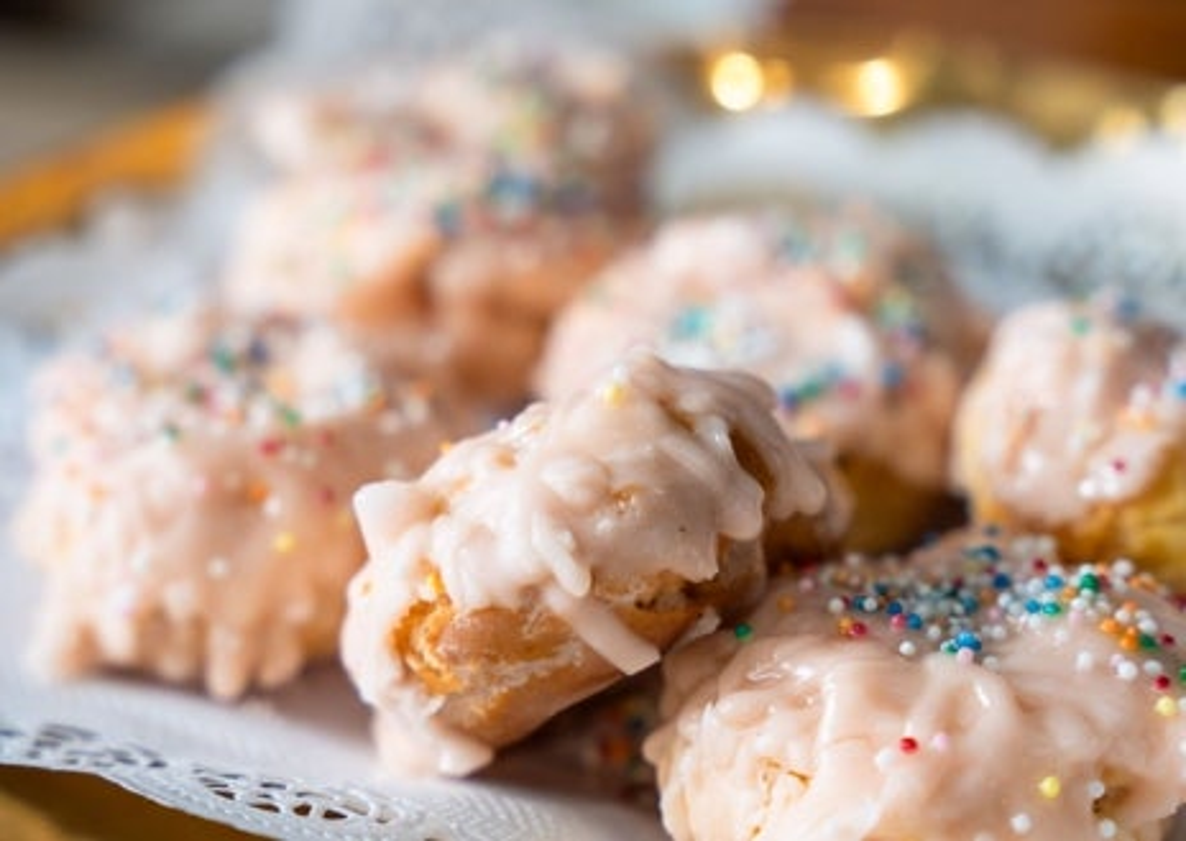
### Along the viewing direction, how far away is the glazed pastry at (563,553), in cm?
28.4 centimeters.

